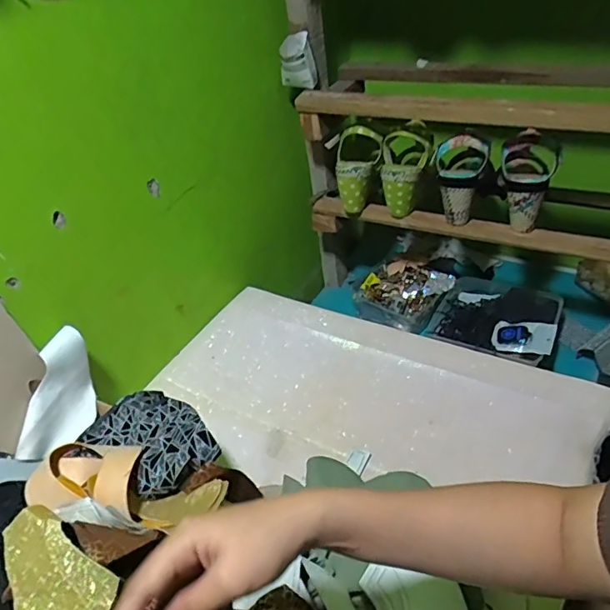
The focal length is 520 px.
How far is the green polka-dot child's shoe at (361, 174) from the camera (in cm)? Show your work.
Opposite edges: (365, 126), (347, 215)
Actual size across the view ≈ 15.6 cm
Apparent size = √((365 - 347)² + (215 - 126)²) = 91 px
Depth = focal length · actual size / apparent size = 520 · 15.6 / 91 = 89.1 cm
